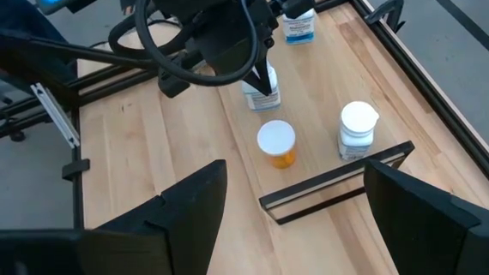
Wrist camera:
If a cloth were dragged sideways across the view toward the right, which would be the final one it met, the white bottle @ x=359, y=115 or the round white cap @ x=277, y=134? the white bottle
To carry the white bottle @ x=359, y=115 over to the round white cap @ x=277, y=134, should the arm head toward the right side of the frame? no
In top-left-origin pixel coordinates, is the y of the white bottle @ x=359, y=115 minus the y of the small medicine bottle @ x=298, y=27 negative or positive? positive
